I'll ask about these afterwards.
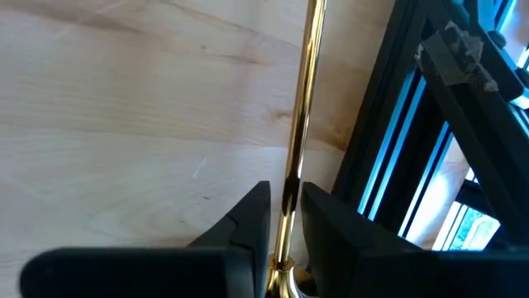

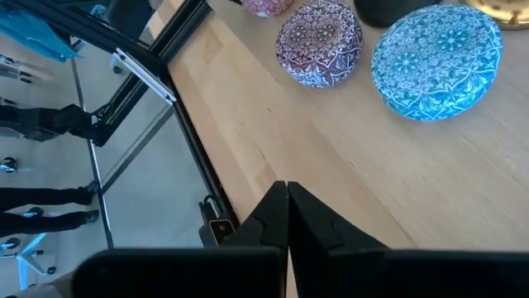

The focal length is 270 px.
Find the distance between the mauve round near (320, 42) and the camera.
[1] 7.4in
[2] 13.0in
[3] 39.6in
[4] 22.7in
1
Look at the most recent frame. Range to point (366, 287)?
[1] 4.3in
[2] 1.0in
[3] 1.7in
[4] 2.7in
3
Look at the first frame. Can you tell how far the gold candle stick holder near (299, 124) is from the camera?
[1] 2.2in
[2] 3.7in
2
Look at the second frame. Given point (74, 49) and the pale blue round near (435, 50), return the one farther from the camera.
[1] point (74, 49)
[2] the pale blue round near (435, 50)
1
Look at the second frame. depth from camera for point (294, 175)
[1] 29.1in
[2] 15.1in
2
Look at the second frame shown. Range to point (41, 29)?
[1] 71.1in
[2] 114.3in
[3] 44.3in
1
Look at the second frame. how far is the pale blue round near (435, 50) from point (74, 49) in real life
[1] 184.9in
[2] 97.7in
2
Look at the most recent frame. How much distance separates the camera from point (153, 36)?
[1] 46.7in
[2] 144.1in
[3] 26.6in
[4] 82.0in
3
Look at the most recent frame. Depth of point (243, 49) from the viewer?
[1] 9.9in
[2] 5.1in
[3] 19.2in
3
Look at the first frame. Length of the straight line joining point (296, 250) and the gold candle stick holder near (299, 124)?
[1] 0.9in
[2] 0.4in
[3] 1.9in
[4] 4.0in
4
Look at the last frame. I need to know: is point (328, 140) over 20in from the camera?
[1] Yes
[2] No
2
